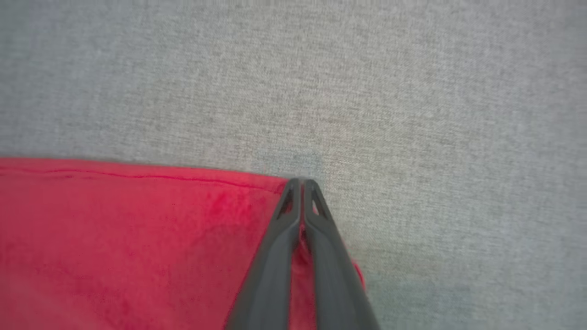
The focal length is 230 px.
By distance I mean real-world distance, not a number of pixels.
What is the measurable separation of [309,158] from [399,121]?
0.047 meters

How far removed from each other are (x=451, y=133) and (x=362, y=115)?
0.145 feet

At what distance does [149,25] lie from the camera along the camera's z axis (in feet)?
0.373

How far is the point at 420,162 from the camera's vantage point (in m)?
0.107

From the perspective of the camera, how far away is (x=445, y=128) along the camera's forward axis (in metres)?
0.108

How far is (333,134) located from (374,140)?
0.78 inches

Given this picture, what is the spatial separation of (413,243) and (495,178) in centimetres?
5.2

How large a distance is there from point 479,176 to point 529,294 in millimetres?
64

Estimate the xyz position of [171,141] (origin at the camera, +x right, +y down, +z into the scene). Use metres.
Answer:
(-0.059, -0.011, 0.109)

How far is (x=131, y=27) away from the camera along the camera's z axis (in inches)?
4.48

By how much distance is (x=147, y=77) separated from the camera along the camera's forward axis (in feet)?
0.366

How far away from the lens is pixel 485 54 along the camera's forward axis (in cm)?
11.1

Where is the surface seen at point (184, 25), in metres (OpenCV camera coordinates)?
(-0.056, -0.071, 0.113)

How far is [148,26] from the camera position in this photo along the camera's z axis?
114 mm

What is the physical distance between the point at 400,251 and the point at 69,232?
0.156 metres

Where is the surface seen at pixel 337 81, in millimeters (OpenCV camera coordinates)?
(22, -41, 110)

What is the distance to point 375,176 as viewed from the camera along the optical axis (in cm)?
10.7

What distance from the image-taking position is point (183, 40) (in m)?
0.113
